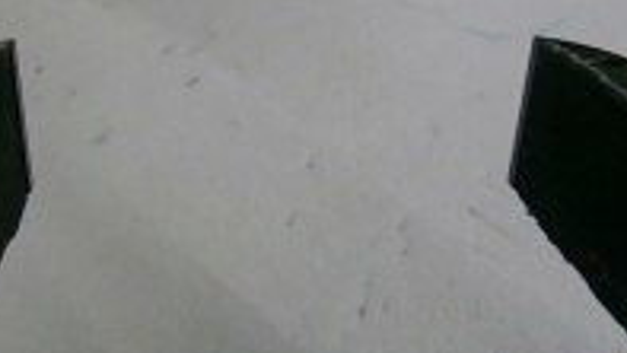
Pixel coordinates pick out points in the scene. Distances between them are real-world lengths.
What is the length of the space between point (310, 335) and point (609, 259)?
0.075 meters

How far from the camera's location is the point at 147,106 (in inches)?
7.39

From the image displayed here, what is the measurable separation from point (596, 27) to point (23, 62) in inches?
7.29

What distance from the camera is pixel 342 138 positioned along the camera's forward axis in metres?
0.193

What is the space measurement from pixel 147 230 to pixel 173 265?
11mm

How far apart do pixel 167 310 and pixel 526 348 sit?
0.266ft

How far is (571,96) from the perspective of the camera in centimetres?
10.3

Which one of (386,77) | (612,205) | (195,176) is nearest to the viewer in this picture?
(612,205)

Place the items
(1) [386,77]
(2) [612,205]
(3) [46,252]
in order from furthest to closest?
(1) [386,77]
(3) [46,252]
(2) [612,205]

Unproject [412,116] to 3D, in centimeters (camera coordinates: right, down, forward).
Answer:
(2.7, -1.8, 20.3)

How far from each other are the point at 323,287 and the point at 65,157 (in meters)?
0.073

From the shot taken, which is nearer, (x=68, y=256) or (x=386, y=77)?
(x=68, y=256)

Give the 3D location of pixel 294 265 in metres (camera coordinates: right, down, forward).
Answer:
(-0.005, 0.021, 0.167)

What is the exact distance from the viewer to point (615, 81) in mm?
97

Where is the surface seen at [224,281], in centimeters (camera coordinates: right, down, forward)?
(-2.1, 2.4, 16.1)

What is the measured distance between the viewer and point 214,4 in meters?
0.217

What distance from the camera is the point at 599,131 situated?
98 millimetres

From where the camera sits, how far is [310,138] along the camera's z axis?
191 mm

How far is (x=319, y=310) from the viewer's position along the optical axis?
162 millimetres

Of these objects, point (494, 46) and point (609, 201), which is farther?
point (494, 46)

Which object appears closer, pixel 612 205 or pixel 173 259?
pixel 612 205

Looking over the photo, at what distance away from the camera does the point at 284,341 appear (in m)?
0.156

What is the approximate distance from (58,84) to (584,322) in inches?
5.76
